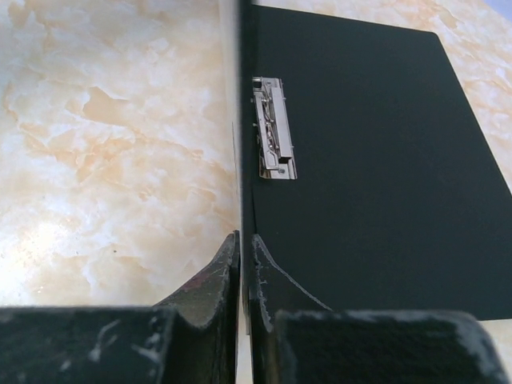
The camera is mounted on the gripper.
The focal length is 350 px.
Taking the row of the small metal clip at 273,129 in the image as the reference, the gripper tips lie below it.
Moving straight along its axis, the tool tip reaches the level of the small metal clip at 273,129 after 0.142 m.
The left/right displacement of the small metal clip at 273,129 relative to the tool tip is 0.020 m right.
